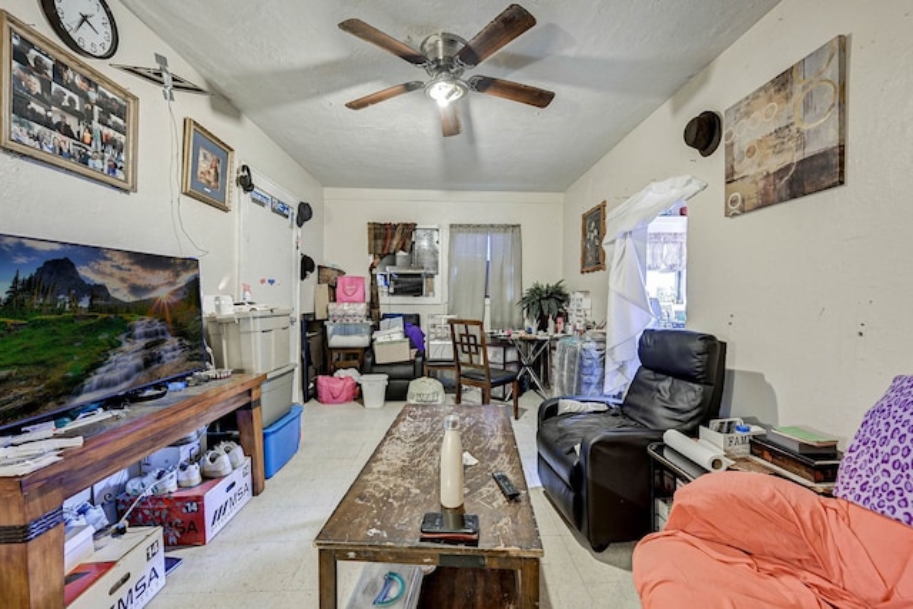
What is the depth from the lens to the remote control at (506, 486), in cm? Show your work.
Edge pixels: (494, 472), (516, 500)
Real span across the view: about 12.9 cm
Apparent span = sqrt((516 - 494)^2 + (500 - 472)^2) = 36 px
Focal length: about 370 px
Distance from the camera = focal length * real span / apparent span = 370 * 12.9 / 36 = 132.6 cm
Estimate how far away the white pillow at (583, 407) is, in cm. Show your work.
Edge pixels: (557, 407), (609, 407)
Real span across the view: about 33.3 cm
Apparent span = 609 - 557 = 52 px
Distance from the camera = focal length * real span / apparent span = 370 * 33.3 / 52 = 236.9 cm
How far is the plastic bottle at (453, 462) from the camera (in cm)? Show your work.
Edge pixels: (452, 414), (451, 509)
Real span across the view: about 30.3 cm
Apparent span = sqrt((452 - 451)^2 + (509 - 414)^2) = 95 px
Distance from the camera = focal length * real span / apparent span = 370 * 30.3 / 95 = 118.0 cm
